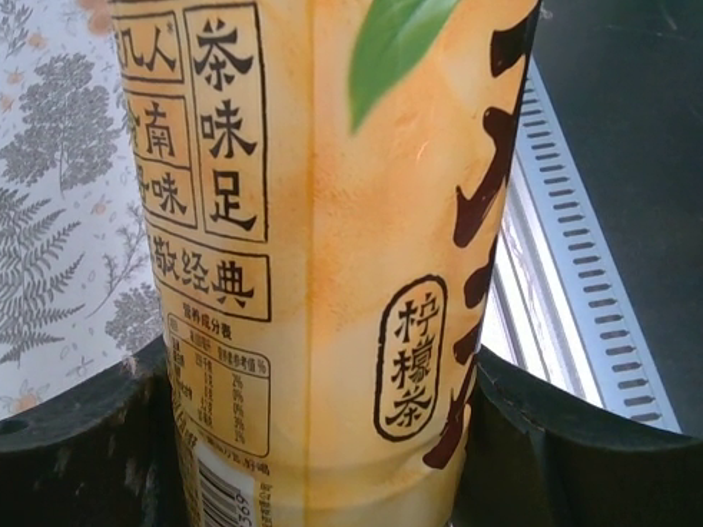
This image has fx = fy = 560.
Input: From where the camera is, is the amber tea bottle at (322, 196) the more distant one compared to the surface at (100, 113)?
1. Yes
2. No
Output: 2. No
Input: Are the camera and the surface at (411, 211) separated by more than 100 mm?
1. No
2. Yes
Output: 1. No
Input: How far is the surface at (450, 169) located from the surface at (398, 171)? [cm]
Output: 0.7 cm
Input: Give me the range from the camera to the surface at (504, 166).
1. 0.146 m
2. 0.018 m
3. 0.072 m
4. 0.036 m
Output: 3. 0.072 m
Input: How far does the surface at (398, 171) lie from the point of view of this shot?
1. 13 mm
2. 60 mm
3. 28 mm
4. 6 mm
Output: 2. 60 mm
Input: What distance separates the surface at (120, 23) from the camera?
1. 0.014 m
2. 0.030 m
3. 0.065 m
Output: 3. 0.065 m
